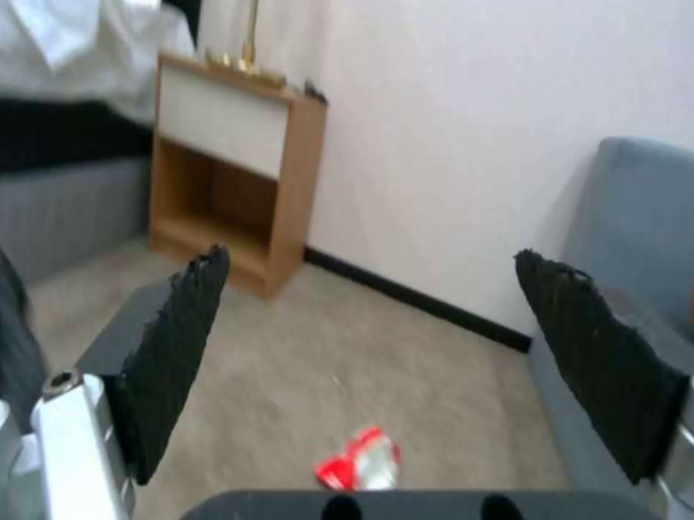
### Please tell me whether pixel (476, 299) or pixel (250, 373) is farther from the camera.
Pixel (476, 299)

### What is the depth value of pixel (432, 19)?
109.4 cm

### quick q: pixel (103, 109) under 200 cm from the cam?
Yes

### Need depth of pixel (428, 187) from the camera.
118.9 cm

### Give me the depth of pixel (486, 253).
118.7 cm

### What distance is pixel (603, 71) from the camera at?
101.7 cm

